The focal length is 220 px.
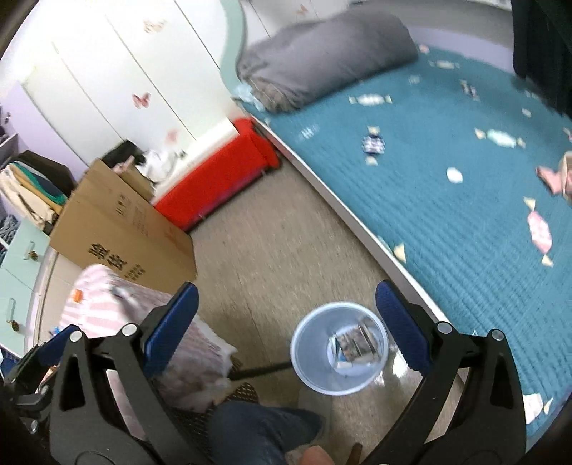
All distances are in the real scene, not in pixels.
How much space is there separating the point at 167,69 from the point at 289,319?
154.4 cm

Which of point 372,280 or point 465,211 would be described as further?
point 372,280

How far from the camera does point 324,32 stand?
0.701 meters

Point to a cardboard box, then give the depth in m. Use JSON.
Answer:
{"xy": [118, 229], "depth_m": 0.796}

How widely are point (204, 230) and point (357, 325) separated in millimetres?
1109

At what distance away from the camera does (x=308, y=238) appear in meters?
1.015

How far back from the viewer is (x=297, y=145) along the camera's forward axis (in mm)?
724

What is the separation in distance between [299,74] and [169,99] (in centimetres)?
91.5

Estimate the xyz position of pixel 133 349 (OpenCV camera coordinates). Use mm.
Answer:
(-55, 46, 53)

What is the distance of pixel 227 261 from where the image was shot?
115.0 cm

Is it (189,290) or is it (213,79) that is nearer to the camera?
(189,290)

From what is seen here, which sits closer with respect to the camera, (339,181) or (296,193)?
(339,181)

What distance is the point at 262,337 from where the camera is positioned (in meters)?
0.827

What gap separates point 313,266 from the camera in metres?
0.923

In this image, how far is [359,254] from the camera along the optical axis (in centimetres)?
86.1

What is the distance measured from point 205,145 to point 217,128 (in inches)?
7.11

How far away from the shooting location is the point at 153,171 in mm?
1153

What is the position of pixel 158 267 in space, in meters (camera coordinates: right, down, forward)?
(-0.690, 0.253, 1.018)
